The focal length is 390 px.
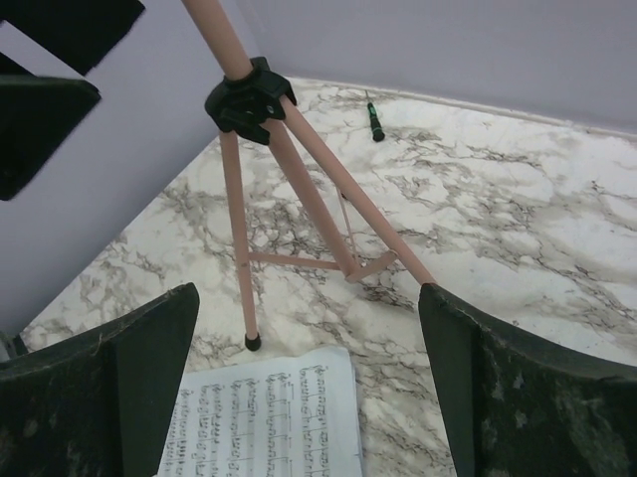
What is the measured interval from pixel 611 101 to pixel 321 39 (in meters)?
0.474

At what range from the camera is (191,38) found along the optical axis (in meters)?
0.738

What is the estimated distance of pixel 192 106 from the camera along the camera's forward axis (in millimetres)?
786

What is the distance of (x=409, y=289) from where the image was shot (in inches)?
18.20

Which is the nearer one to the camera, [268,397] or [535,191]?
[268,397]

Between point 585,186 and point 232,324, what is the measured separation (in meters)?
0.472

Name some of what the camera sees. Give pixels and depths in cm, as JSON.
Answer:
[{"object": "small black-green stick", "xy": [374, 120], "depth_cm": 64.4}]

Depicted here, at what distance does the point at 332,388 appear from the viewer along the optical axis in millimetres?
418

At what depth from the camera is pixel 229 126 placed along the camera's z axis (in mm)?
266

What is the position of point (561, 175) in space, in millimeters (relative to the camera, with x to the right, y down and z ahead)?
(298, -82, 479)

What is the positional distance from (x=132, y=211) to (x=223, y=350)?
41.6cm

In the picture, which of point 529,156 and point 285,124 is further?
point 529,156

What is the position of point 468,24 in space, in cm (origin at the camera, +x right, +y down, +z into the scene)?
(19.8, -29.3, 52.0)

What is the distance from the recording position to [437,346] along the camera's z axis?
125mm

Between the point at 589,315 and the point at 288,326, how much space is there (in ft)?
1.074

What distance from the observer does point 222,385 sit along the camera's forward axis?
0.469 m

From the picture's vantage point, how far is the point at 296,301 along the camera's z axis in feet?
1.665

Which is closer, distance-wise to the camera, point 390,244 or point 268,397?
point 390,244
